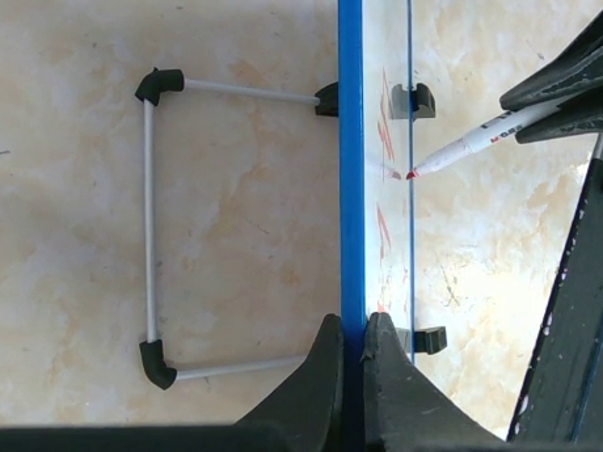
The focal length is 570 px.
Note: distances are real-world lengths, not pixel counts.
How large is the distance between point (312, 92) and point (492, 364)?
22.7 cm

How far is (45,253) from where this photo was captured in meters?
0.274

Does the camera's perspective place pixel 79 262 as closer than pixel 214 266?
Yes

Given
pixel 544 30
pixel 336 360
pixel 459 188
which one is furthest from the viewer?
pixel 544 30

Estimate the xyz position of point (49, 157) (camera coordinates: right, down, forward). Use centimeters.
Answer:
(-11.6, -3.1, 27.6)

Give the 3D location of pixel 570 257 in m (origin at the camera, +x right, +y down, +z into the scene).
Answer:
(0.213, 0.025, 0.428)

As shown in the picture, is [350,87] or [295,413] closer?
[295,413]

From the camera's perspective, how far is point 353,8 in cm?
12.3

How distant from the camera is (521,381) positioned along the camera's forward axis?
1.321 feet

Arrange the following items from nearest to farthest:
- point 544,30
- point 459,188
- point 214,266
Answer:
point 214,266 → point 459,188 → point 544,30

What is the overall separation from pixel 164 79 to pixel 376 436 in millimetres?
258

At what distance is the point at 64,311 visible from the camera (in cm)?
27.6

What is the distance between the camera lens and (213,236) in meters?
0.308

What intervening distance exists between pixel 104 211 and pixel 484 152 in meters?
0.254

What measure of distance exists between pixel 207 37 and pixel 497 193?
0.730 ft

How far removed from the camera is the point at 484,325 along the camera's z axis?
0.389 metres

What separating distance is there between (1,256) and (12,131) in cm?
5.6

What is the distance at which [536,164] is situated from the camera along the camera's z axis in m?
0.417

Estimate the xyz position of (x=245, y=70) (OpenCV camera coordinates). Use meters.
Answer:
(-0.030, -0.085, 0.320)

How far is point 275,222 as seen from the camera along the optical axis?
0.324 m

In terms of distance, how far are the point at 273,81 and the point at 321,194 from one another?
0.227 feet

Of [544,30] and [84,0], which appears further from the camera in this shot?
[544,30]

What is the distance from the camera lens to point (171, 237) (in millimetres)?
298
